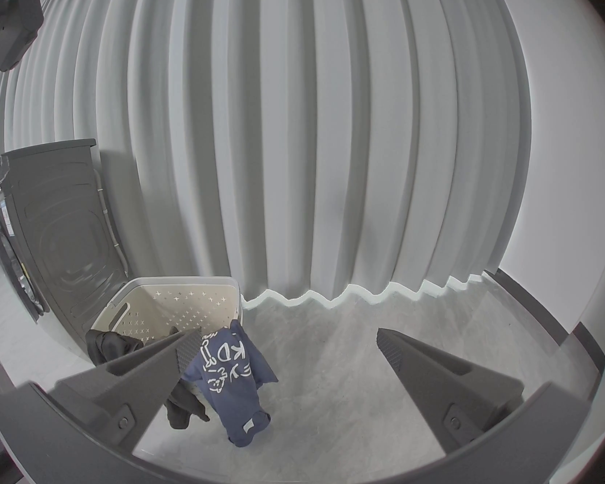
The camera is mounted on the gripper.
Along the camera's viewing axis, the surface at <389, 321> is 796 mm out.
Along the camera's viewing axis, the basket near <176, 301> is 512 mm out.
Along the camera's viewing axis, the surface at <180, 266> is 807 mm out.
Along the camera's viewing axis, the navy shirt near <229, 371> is 298 mm out.
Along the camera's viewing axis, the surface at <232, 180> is 620 mm out.
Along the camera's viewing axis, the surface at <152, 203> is 638 mm out.
